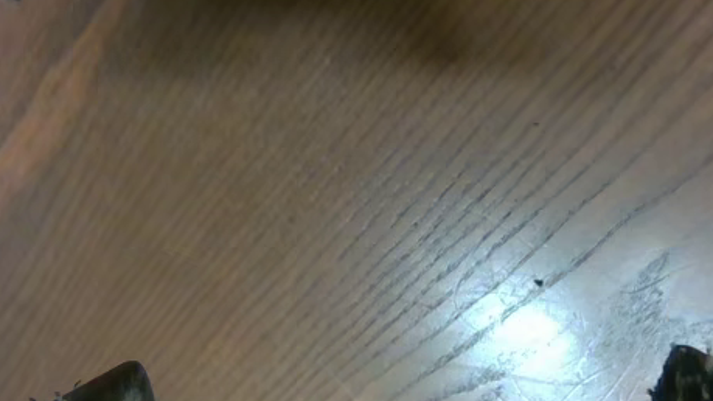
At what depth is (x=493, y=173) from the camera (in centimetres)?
16.5

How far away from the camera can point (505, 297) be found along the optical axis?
6.91 inches

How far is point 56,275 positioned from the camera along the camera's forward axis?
21.2cm

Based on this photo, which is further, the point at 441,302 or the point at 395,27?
the point at 441,302

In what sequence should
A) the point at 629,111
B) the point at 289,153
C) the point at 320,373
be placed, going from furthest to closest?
1. the point at 320,373
2. the point at 289,153
3. the point at 629,111

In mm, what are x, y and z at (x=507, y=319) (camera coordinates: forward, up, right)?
(177, -43, 55)

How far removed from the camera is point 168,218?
0.194 metres

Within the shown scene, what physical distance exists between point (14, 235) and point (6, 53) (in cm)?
7.1

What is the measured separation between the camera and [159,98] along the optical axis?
0.597 ft

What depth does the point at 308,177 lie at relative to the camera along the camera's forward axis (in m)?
0.179

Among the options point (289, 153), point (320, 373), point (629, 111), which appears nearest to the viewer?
point (629, 111)

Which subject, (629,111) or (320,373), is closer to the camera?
(629,111)

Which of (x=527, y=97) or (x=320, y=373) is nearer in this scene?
(x=527, y=97)

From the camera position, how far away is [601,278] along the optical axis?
0.547 ft

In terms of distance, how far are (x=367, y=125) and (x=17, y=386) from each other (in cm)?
20.1

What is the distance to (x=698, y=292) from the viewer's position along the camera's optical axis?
0.161 m

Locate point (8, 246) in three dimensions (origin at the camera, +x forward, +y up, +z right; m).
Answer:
(0.212, -0.019, -0.141)

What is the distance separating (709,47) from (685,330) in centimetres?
9.4

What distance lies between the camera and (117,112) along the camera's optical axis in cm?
18.7

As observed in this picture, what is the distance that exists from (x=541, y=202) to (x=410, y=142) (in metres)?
0.048

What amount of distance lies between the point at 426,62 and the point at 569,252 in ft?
0.261

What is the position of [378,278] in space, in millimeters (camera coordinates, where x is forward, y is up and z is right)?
(184, -29, 8)
